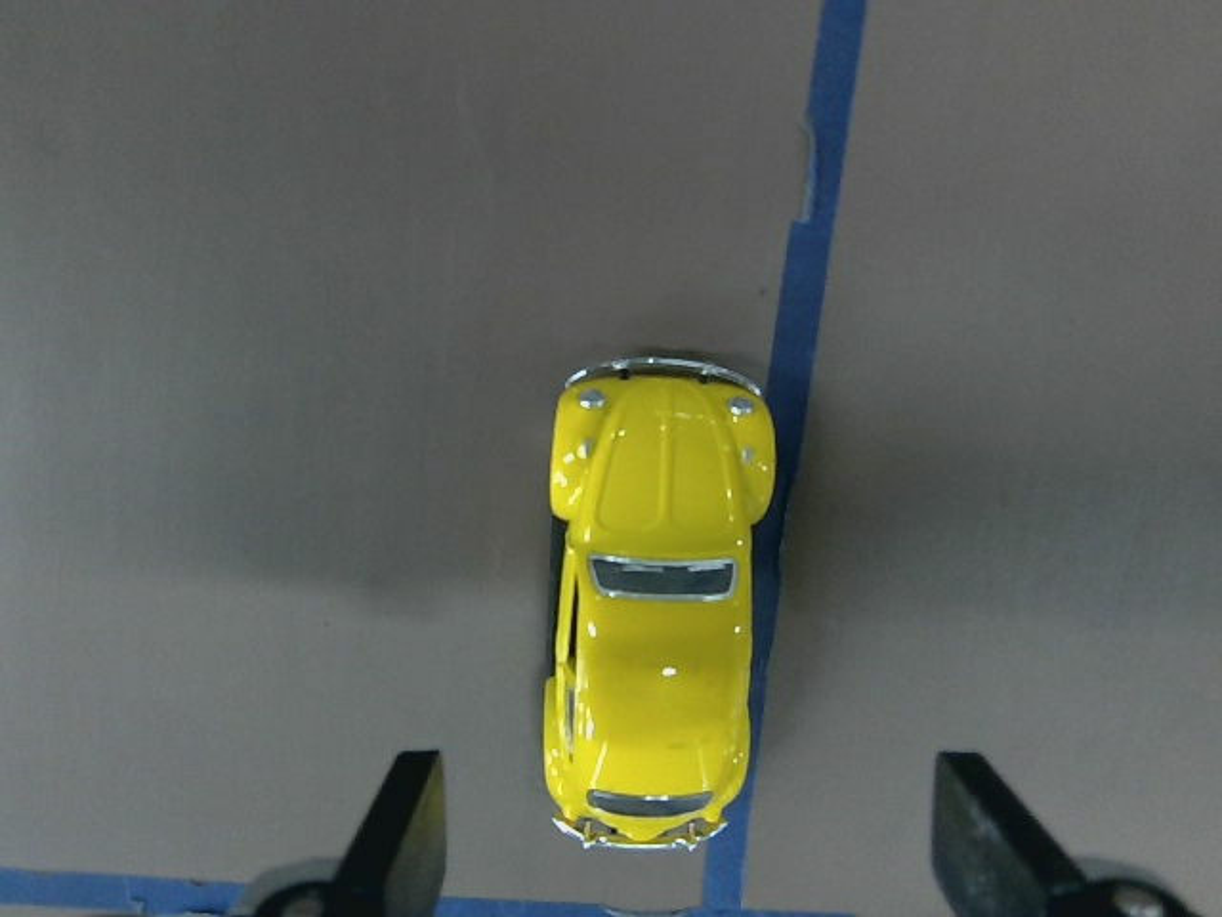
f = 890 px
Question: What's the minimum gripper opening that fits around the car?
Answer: 4.1 cm

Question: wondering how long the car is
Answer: 10.9 cm.

